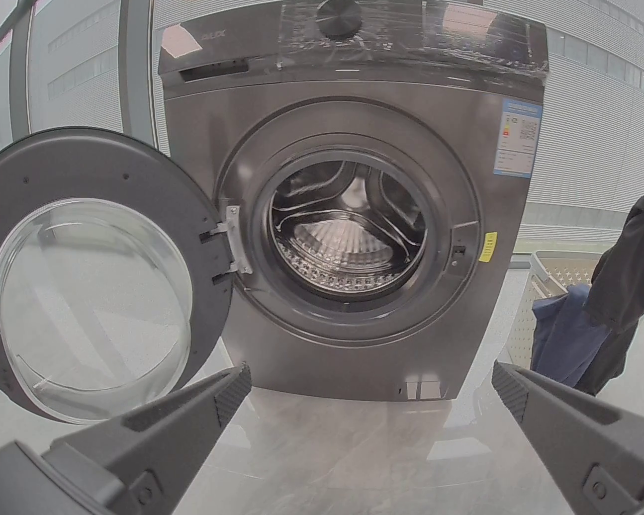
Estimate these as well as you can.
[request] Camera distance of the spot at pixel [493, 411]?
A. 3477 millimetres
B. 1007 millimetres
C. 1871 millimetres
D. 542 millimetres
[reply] D.
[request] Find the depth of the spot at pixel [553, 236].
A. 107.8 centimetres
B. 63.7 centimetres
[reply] A.
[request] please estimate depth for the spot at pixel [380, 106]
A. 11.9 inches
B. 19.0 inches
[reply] A.
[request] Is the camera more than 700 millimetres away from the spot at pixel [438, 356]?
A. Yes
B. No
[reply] B.
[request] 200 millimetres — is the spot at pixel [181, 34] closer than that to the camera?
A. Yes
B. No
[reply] B.
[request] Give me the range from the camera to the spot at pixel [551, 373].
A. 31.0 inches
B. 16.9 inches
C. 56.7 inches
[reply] B.
